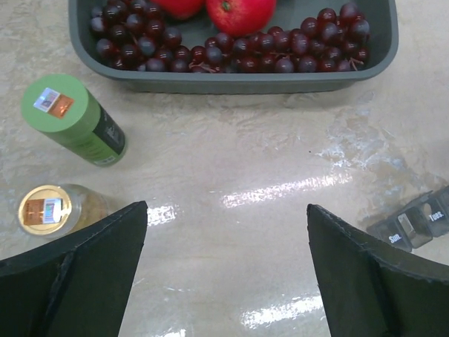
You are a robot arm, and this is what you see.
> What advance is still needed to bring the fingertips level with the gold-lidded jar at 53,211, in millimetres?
The approach depth from the fingertips to the gold-lidded jar at 53,211 is about 32 mm.
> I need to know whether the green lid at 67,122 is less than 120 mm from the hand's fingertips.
no
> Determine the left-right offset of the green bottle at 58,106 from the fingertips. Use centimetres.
The off-center distance of the green bottle at 58,106 from the gripper centerline is 13.1 cm left.
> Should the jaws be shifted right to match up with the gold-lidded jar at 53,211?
no
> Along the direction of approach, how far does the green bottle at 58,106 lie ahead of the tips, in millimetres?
The forward offset of the green bottle at 58,106 from the gripper's fingertips along the gripper's pointing direction is 96 mm.
